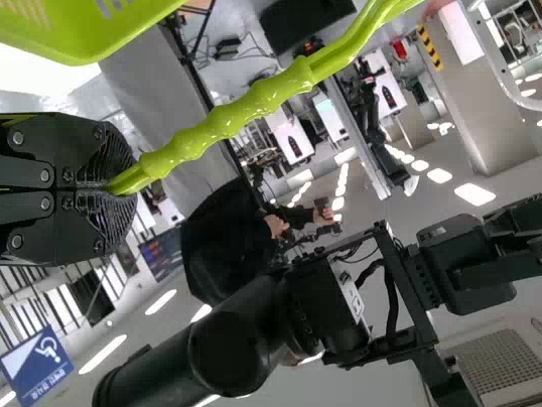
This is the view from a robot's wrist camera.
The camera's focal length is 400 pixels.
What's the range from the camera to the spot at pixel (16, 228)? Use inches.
6 inches.
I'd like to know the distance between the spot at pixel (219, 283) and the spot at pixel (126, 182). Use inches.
62 inches.
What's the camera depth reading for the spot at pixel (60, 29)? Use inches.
13 inches.
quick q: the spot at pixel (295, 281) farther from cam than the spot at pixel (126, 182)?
Yes.
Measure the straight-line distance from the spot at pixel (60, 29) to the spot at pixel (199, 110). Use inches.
55 inches.
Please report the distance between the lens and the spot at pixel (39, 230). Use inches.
7 inches.
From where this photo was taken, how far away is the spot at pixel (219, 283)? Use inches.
68 inches.
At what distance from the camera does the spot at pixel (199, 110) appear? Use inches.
67 inches.
